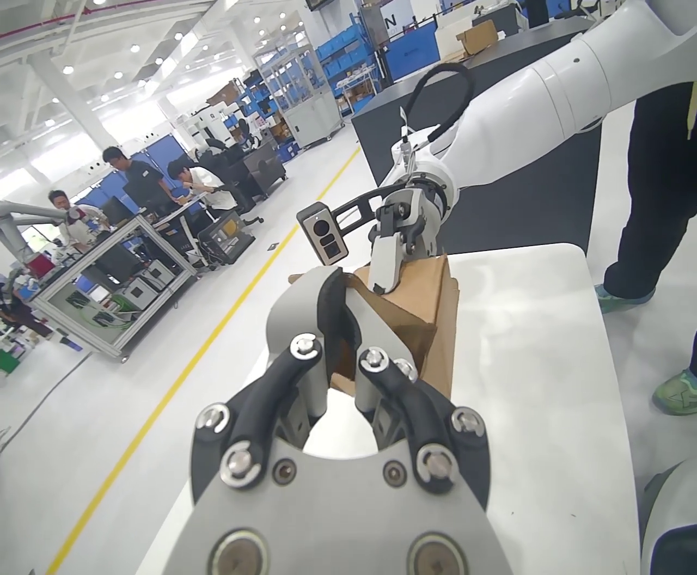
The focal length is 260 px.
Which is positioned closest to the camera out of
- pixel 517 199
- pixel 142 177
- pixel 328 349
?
pixel 328 349

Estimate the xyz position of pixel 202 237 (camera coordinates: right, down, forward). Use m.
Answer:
(-1.466, -0.571, 2.762)

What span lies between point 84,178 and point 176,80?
2.975 metres

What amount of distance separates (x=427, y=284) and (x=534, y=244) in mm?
1131

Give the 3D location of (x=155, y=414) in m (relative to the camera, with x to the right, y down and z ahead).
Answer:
(-1.241, 0.836, 1.692)

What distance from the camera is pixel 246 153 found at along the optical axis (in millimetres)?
4003

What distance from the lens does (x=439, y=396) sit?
0.261 feet

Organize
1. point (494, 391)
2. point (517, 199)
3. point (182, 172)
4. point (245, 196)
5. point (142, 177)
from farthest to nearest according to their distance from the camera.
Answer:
point (245, 196)
point (182, 172)
point (142, 177)
point (517, 199)
point (494, 391)

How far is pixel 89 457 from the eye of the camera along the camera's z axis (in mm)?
1677

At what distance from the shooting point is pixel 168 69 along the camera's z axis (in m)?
5.213

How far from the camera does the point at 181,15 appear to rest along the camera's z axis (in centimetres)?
447.8

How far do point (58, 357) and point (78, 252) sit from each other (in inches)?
81.07

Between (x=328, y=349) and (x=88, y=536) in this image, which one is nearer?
(x=328, y=349)

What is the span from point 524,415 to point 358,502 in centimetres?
34.4

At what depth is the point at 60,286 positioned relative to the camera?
6.806 feet

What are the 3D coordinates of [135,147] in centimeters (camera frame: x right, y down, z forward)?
(-369.2, -257.6, 446.9)

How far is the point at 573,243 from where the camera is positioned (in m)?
0.958

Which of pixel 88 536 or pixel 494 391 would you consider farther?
pixel 88 536

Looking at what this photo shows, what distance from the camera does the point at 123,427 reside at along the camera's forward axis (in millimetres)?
1741

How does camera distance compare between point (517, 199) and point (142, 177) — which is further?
point (142, 177)

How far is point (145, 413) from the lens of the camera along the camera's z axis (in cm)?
174.0

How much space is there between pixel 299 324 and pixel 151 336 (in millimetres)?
3121

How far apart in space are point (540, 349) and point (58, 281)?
10.419ft
